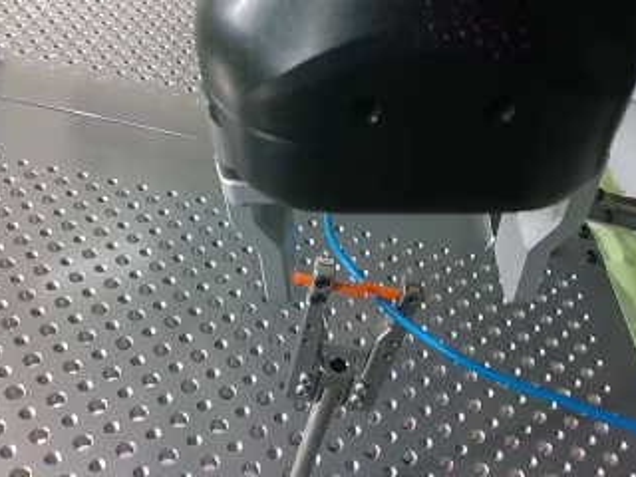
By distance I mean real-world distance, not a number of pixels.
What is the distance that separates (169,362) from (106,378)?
0.03 metres

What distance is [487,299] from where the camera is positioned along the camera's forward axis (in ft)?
1.34

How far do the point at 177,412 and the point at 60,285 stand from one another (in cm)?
10.8

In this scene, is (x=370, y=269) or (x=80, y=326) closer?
(x=80, y=326)

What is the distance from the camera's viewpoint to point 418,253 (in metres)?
0.43

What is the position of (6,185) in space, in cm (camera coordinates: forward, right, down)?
(40.6, -20.0, -3.4)

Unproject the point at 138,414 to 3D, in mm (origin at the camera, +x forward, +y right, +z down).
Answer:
(312, -91, 90)

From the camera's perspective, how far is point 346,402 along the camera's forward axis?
0.686 ft

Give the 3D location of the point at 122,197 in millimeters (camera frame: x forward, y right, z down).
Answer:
(421, -132, -27)

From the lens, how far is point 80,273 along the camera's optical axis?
0.37 meters

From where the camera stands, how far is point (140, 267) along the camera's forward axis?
1.232ft

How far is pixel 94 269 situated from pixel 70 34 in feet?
0.95

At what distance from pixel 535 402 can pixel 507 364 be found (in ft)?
0.09

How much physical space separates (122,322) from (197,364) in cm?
5.0

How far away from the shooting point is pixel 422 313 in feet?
1.27

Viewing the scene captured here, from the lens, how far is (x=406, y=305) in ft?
0.56

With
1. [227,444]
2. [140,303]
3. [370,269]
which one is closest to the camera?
[227,444]

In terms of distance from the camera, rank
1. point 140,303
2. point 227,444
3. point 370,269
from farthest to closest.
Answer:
point 370,269 > point 140,303 > point 227,444

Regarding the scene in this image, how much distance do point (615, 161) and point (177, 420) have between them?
0.48 metres

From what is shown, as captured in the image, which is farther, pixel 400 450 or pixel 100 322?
pixel 100 322

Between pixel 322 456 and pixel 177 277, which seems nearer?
pixel 322 456

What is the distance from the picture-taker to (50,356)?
12.66 inches

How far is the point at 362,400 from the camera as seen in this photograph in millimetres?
203
